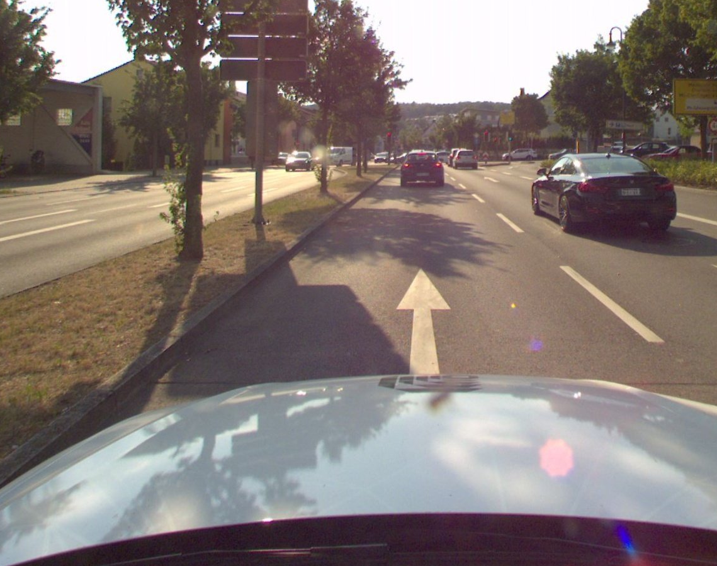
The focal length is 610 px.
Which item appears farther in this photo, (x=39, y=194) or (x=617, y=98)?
(x=617, y=98)

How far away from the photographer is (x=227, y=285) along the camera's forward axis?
669cm

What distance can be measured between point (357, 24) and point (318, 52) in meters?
2.08

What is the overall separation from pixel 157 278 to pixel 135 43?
2840 mm

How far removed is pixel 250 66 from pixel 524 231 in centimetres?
594

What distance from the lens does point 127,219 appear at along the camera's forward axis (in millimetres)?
14318

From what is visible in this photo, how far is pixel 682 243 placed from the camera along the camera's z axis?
893 centimetres

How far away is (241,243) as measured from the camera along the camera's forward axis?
9.28m

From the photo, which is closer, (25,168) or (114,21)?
(114,21)

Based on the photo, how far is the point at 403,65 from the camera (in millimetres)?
28564

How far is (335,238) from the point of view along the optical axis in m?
10.5

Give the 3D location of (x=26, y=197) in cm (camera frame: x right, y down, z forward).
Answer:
(-1177, -319, 2303)

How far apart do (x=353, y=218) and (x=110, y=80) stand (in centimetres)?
4573

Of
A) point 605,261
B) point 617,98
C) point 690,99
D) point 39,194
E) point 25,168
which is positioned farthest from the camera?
point 25,168

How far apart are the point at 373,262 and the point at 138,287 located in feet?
9.48

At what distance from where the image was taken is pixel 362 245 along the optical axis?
9.62m

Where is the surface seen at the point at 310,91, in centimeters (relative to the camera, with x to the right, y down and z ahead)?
(-140, -549, 1733)

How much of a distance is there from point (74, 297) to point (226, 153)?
61.8 metres

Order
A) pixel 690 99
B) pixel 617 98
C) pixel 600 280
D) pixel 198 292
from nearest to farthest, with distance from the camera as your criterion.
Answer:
1. pixel 198 292
2. pixel 600 280
3. pixel 690 99
4. pixel 617 98

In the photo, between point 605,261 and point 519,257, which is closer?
point 605,261

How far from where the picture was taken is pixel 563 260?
7.94m

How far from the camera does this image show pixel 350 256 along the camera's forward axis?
28.8ft

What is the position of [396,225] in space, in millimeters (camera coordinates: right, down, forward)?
(763, -1131, 12021)
